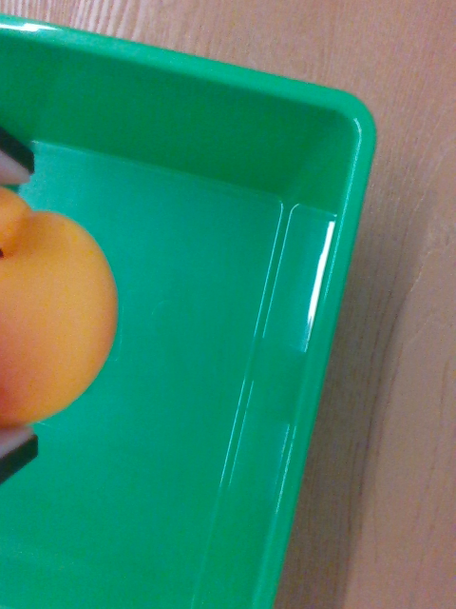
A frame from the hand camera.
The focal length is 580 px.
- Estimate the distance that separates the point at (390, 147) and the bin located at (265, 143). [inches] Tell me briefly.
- I'd say 5 in.
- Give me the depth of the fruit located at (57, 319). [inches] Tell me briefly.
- About 5 in from the camera.
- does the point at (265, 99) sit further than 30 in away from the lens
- no
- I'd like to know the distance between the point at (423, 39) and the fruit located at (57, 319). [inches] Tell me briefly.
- It comes to 17 in.
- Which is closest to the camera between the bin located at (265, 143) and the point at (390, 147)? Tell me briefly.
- The bin located at (265, 143) is nearer.
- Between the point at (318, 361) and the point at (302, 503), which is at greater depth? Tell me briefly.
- The point at (302, 503) lies farther out.
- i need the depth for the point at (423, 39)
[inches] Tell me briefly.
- Estimated at 17 in.
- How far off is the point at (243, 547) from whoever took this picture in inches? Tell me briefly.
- Somewhere near 14 in.
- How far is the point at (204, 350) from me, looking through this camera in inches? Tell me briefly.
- Maybe 17 in.
